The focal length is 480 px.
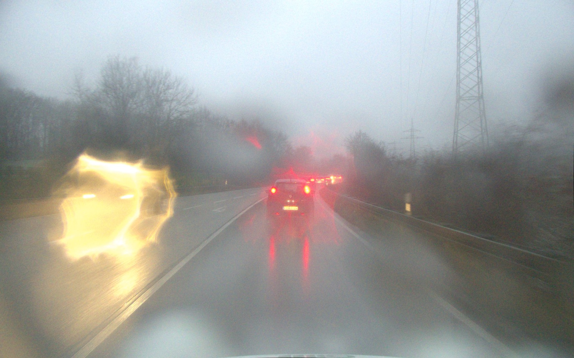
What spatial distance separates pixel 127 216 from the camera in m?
18.0

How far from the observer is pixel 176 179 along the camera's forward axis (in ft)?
124

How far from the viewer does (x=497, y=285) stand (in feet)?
22.3

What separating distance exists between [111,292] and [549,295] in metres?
5.77

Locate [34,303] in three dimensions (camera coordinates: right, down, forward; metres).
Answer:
(-3.11, 1.47, 5.83)

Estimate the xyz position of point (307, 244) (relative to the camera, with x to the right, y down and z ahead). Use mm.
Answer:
(499, 2074, 15270)

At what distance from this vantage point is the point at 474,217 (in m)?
15.0

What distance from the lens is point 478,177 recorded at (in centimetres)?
1490

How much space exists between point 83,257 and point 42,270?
1.25 m

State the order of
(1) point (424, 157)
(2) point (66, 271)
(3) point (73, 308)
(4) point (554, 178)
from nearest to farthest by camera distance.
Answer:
(3) point (73, 308), (2) point (66, 271), (4) point (554, 178), (1) point (424, 157)

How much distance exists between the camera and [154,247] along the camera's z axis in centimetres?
1021

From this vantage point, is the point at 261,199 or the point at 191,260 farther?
the point at 261,199

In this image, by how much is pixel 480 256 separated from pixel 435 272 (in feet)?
3.65

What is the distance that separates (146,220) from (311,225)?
6.65m

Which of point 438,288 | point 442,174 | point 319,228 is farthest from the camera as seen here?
point 442,174

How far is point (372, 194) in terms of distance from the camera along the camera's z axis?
1299 inches

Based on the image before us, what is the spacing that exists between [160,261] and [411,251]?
5.05 meters

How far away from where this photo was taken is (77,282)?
22.8ft

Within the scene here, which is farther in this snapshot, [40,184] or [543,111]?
[40,184]

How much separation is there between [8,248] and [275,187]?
7923mm

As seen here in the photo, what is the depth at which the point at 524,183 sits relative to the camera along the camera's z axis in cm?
1163

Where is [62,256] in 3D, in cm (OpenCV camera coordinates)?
(-437, 146, 922)

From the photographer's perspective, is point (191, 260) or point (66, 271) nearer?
point (66, 271)
